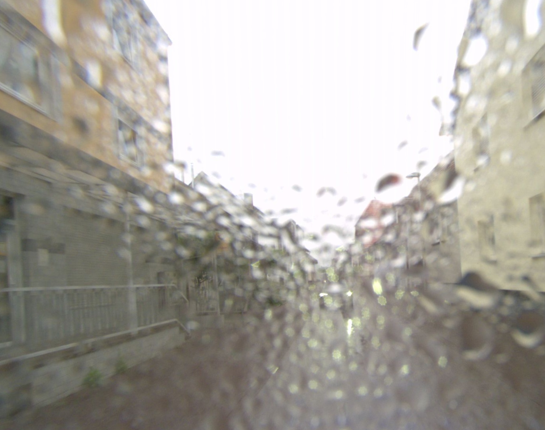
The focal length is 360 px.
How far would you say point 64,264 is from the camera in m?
7.93

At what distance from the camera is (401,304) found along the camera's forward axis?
1767cm

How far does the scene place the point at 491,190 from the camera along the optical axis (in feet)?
29.2

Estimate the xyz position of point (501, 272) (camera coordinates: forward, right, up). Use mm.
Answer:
(8236, 5856, -1391)

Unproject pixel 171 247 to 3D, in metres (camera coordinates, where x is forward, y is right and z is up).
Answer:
(12.32, -3.08, -1.13)

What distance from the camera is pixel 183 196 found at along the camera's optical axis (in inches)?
711

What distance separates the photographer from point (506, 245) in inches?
315

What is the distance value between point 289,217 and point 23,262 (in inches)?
1690

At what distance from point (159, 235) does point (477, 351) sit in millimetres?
9305

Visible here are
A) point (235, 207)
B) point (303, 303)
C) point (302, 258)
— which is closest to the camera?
point (303, 303)

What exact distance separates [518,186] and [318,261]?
7092cm

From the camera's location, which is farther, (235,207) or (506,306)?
(235,207)

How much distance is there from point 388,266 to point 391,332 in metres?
19.6

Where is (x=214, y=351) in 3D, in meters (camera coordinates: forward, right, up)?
(8.43, -1.30, -3.18)

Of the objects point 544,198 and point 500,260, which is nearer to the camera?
point 544,198

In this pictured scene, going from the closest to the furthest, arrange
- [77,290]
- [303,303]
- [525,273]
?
[525,273]
[77,290]
[303,303]

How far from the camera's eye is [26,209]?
714 cm

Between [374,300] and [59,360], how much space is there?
19.4 metres

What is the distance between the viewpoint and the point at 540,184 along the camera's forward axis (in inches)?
258

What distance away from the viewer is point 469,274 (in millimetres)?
10547

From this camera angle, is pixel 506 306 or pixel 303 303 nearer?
pixel 506 306

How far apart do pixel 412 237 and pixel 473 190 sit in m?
10.3

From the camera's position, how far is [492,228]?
9.72 m
